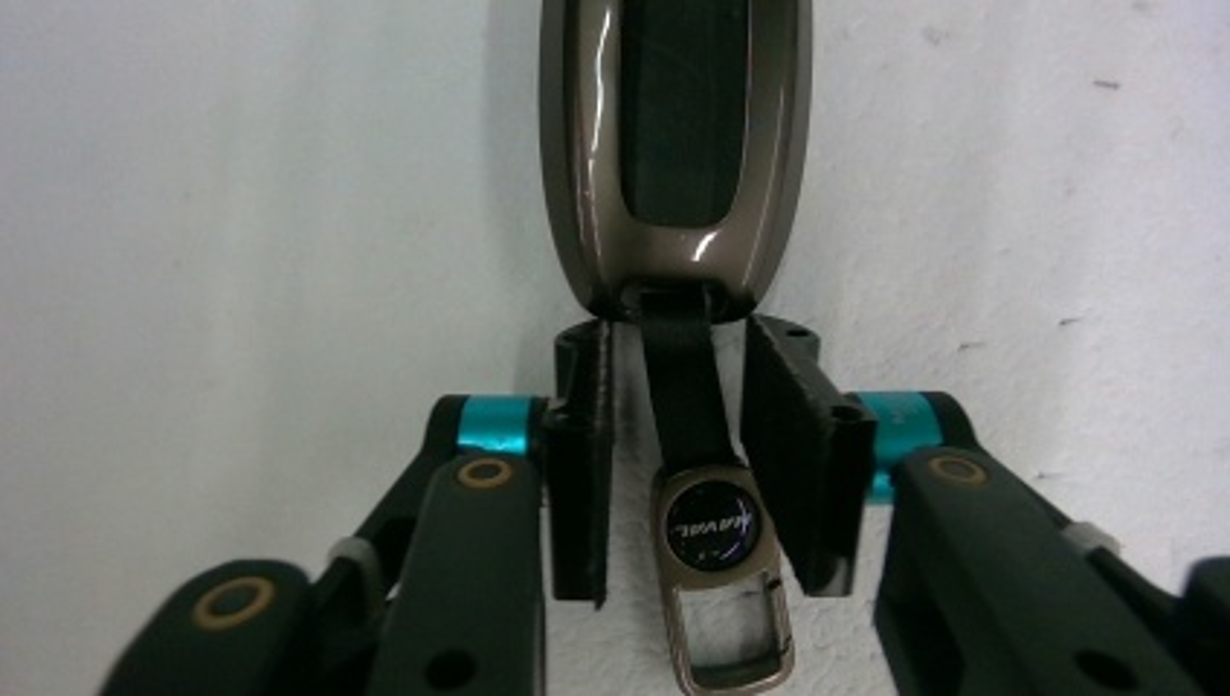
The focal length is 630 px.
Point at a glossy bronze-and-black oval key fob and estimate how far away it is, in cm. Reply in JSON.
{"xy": [674, 149], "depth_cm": 9.2}
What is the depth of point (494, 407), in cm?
7.7
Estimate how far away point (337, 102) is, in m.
0.10
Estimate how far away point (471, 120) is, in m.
0.11
